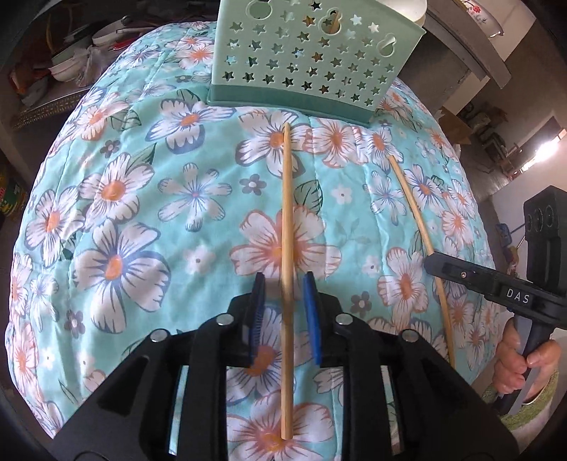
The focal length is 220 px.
What distance is the point at <428, 335> from the camera at? Reply in plain English. Answer: Close to 143 millimeters.
Is the camera closer to the point at <368, 100> than to the point at <215, 330>? Reply YES or NO. Answer: NO
what is distance of the point at <257, 239> to the camera
Reply in plain English. Answer: 136 millimeters or so.
How far is the point at <224, 47> located from the point at <428, 335>? Reply in plain English. Answer: Somewhere around 301 millimeters.
Determine the distance from the point at <215, 330> to the point at <257, 239>. Reply in plain English. Answer: Looks like 71 millimeters.
